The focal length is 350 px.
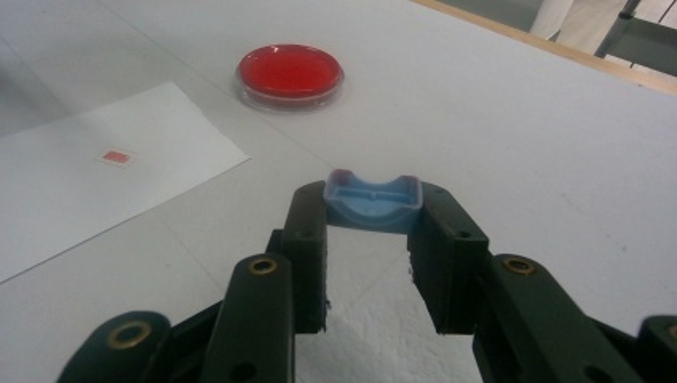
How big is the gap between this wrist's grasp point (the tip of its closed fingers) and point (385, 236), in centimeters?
6.7

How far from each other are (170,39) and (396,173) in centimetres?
24.3

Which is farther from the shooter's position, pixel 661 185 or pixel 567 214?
pixel 661 185

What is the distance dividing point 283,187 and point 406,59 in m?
0.195

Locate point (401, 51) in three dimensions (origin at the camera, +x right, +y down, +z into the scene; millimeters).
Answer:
(60, -132, 327)

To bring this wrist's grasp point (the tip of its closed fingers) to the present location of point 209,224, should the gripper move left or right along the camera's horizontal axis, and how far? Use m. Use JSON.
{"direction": "left", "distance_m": 0.072}

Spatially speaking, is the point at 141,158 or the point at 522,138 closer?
the point at 141,158

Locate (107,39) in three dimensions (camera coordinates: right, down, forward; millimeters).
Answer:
(-199, -132, 298)

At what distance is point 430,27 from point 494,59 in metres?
0.083

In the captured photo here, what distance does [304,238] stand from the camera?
6.6 centimetres

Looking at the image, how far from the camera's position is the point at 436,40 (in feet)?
1.160

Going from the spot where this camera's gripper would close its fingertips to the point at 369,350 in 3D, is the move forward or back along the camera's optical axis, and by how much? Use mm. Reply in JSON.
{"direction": "forward", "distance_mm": 24}

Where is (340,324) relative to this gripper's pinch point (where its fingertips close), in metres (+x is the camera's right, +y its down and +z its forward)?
(-0.008, 0.048, 0.030)

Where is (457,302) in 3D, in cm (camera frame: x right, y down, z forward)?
(2.4, 2.3, 7.0)

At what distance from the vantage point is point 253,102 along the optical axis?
0.247 metres

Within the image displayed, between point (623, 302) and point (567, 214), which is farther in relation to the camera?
point (567, 214)

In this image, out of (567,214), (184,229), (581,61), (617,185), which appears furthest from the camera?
(581,61)

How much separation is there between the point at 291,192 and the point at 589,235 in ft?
0.538

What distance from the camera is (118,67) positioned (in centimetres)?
26.7

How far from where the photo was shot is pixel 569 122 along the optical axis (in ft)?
0.872

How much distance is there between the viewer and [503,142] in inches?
9.42

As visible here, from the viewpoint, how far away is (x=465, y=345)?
13.9 centimetres

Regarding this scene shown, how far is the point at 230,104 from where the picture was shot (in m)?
0.245

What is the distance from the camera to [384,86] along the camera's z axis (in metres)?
0.279

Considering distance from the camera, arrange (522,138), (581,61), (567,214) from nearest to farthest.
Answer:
(567,214), (522,138), (581,61)

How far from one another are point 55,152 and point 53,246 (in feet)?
0.236

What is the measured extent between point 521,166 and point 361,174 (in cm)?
10.5
